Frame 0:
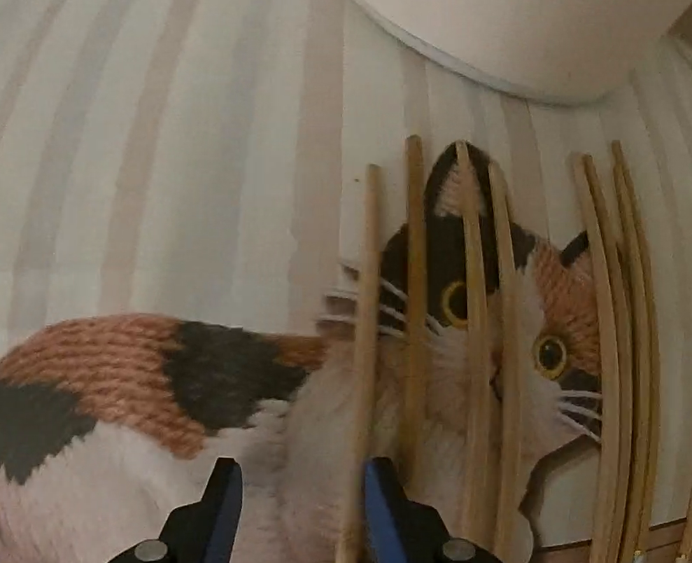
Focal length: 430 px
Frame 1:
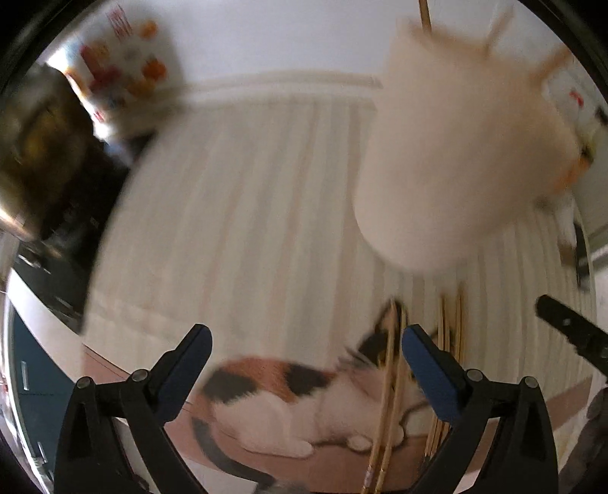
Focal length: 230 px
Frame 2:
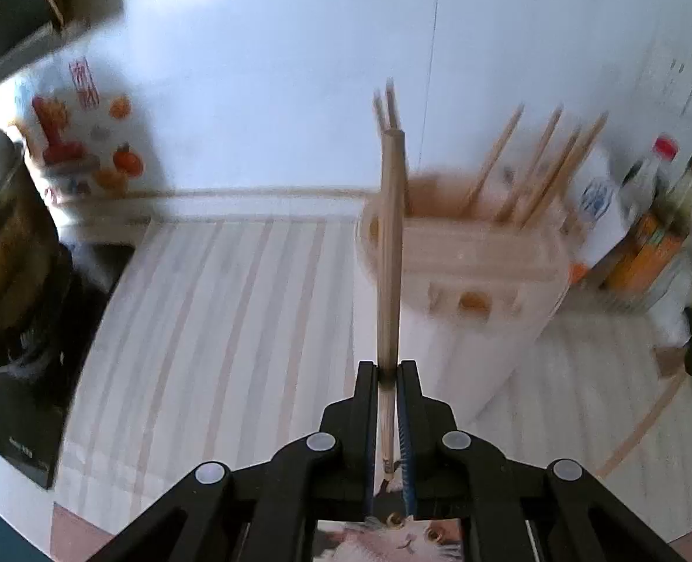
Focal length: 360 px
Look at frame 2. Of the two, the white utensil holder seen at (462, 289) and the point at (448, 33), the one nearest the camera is the white utensil holder seen at (462, 289).
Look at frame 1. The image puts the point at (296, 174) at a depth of 28.7 centimetres.
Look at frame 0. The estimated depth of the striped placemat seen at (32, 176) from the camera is 11.5 centimetres.
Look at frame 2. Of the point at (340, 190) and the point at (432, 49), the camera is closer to the point at (432, 49).
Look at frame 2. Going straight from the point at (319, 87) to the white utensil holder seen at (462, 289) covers 30.2 centimetres.
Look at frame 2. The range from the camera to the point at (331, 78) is 35.9 centimetres.
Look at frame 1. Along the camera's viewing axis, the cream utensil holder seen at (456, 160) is 9.8 centimetres out.
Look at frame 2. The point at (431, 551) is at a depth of 26.6 centimetres.
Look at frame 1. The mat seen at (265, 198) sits 27.8 centimetres from the camera.
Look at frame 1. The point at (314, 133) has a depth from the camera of 31.1 centimetres.
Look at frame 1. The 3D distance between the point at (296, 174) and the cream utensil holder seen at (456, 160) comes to 21.8 centimetres.
